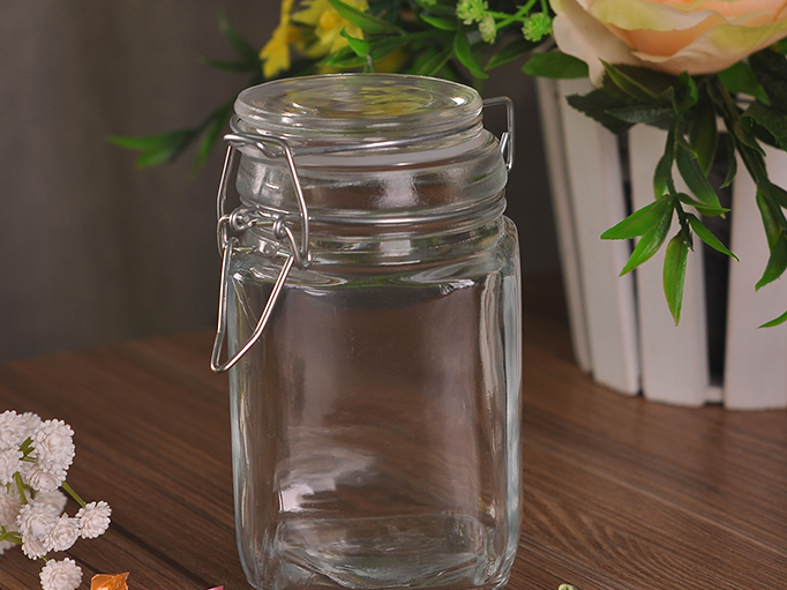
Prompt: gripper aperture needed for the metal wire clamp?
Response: 0.021m

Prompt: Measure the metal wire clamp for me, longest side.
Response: 0.053m

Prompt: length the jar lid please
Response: 0.057m

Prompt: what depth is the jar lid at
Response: 0.415m

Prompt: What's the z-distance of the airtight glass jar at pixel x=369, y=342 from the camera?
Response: 0.418m

